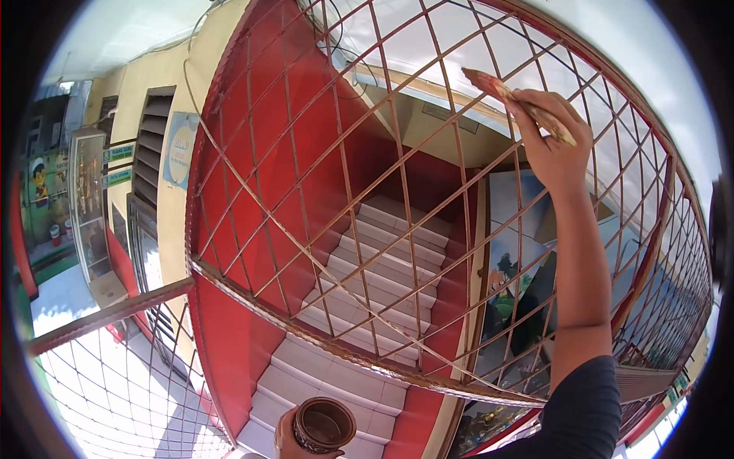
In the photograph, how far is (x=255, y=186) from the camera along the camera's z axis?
0.50 metres

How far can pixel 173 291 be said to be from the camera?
1.627ft

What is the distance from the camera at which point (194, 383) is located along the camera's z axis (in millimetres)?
1033

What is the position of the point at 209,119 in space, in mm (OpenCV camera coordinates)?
(-435, -313, 479)

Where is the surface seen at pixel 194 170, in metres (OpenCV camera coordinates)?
(-0.490, -0.178, 0.514)

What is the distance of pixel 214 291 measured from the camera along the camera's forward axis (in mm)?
941

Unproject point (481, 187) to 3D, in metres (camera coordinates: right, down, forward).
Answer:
(1.347, -0.550, 2.539)

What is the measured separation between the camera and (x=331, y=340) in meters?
0.56

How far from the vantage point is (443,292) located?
9.308ft

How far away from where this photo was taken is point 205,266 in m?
0.60

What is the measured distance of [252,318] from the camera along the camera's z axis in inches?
47.80

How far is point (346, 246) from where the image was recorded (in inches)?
121.70
